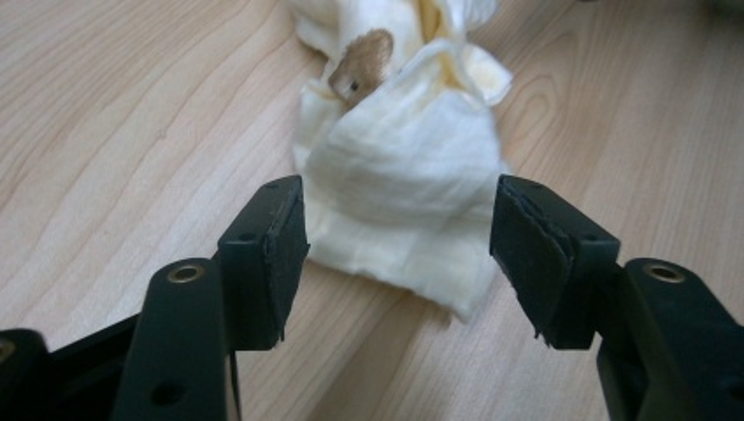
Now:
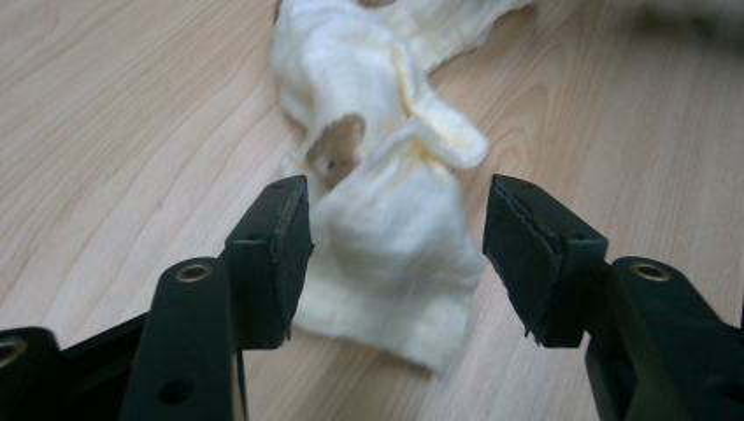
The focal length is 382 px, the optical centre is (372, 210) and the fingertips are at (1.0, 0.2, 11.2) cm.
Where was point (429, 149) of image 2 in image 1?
[455, 76]
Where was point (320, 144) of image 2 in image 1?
[343, 64]
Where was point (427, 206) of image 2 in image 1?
[460, 129]
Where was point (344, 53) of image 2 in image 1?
out of view
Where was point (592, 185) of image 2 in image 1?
[624, 135]
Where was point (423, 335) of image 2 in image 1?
[450, 276]
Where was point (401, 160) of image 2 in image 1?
[430, 81]
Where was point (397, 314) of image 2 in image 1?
[421, 252]
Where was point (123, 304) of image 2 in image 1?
[121, 236]
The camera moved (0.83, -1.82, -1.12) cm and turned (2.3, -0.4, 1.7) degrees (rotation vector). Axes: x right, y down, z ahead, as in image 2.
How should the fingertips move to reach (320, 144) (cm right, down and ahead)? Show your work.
Same point in image 1: (343, 64)
Lens distortion: small
Without the rotation = (343, 64) rotated by (-2.3, 0.4, -1.7) degrees = (342, 82)
Shift in y = 82 − 144 = -62 px
Pixels from centre = 82 − 210 = -128 px
Depth = (focal length × move down − pixels from centre × move ahead) / shift = (382 × (-1.82) − (-128) × (-1.12)) / (-62) = (-695.24 − 143.36) / (-62) = -838.6 / (-62) = 13.5 cm
Right of the camera = (x − centre x) × depth / focal length = (320 − 372) × 13.5 / 382 = -1.8 cm
Down from the camera = (y − centre y) × depth / focal length = (144 − 210) × 13.5 / 382 = -2.3 cm
From the fingertips = (right, down, depth) − fingertips = (-1.8, -2.3, 13.5) − (1.0, 0.2, 11.2) = (-2.8, -2.5, 2.3) cm
Between the fingers? no
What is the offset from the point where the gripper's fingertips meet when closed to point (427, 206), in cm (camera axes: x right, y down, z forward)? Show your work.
Same point in image 1: (460, 129)
Lens distortion: small
Without the rotation = (460, 129) rotated by (-2.3, 0.4, -1.7) degrees = (460, 142)
Shift in y = 142 − 206 = -64 px
Pixels from centre = 142 − 210 = -68 px
Depth = (focal length × move down − pixels from centre × move ahead) / shift = (382 × (-1.82) − (-68) × (-1.12)) / (-64) = (-695.24 − 76.16) / (-64) = -771.4 / (-64) = 12.1 cm
Right of the camera = (x − centre x) × depth / focal length = (427 − 372) × 12.1 / 382 = 1.7 cm
Down from the camera = (y − centre y) × depth / focal length = (206 − 210) × 12.1 / 382 = -0.1 cm
From the fingertips = (right, down, depth) − fingertips = (1.7, -0.1, 12.1) − (1.0, 0.2, 11.2) = (0.7, -0.3, 0.9) cm
Between the fingers? maybe
